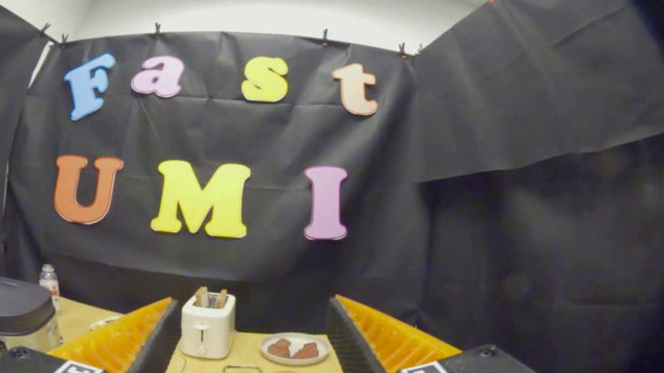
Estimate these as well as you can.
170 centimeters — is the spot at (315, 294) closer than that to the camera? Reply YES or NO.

YES

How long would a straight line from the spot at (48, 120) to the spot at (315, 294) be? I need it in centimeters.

143.9 centimeters

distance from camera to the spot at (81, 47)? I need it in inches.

35.8 inches

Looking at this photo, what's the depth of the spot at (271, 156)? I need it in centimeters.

113.8 centimeters

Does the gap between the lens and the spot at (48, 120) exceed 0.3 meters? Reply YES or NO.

YES

